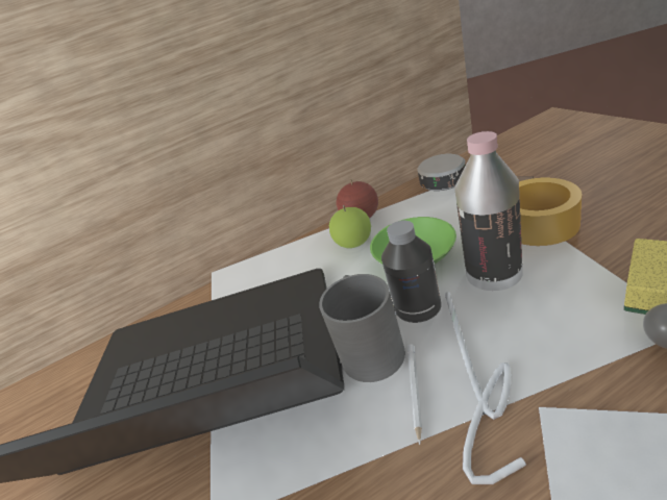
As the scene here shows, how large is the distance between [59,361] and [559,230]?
74.9 cm

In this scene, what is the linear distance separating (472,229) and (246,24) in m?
0.643

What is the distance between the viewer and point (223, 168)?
93.9 cm

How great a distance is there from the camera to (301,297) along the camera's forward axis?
607mm

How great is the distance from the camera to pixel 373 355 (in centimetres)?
44.6

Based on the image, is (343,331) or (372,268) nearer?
(343,331)

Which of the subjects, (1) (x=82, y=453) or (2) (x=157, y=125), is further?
(2) (x=157, y=125)

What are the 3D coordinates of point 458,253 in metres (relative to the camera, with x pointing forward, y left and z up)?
(0.609, -0.177, -0.005)

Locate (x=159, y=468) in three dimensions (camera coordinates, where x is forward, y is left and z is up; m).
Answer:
(0.455, 0.184, -0.231)

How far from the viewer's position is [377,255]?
624 millimetres

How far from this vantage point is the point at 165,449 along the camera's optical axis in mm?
473

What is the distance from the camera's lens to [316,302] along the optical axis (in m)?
0.588

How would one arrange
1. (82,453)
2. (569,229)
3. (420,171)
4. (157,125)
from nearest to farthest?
1. (82,453)
2. (569,229)
3. (420,171)
4. (157,125)

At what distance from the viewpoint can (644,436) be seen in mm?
348

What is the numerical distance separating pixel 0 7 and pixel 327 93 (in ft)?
1.952

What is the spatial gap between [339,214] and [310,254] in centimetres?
9.1

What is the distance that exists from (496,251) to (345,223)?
23.7 centimetres

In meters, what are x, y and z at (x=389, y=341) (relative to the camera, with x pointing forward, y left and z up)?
(0.448, -0.058, -0.095)

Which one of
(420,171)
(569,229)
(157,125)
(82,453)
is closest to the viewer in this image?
(82,453)

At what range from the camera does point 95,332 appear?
957mm

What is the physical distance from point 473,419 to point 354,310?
6.80 inches

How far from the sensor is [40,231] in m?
0.830
